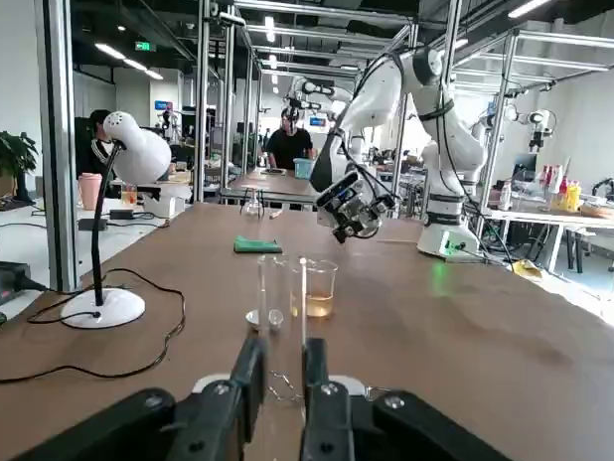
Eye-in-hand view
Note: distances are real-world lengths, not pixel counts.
- distance the spot at pixel x=444, y=230 to the spot at pixel x=82, y=376: 109 centimeters
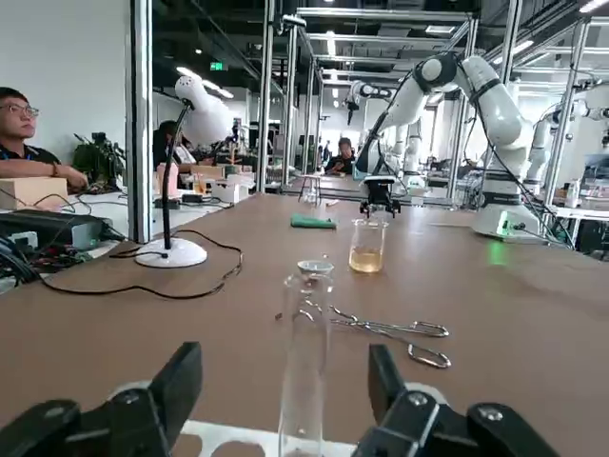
- distance the spot at pixel x=444, y=68 to the spot at pixel x=91, y=218: 108 centimeters
